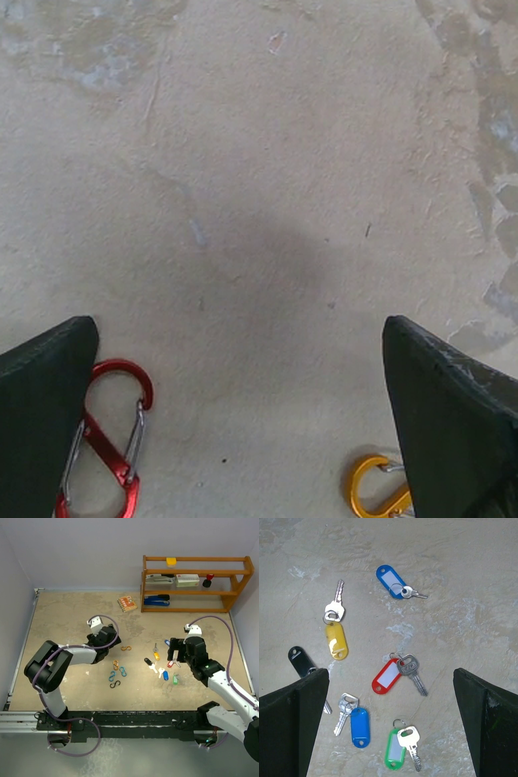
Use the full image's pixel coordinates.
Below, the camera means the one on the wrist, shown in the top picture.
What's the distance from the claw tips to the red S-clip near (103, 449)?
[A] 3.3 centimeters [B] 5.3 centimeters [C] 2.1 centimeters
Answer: [B]
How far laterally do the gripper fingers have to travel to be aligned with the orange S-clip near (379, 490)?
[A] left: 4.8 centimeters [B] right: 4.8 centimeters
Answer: [B]
